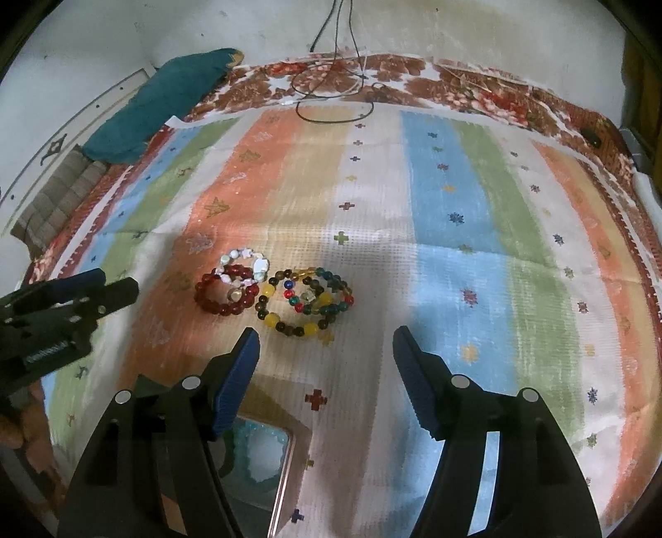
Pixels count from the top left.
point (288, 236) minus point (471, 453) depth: 9.9 inches
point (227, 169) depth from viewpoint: 15.4 inches
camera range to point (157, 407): 2.4 inches
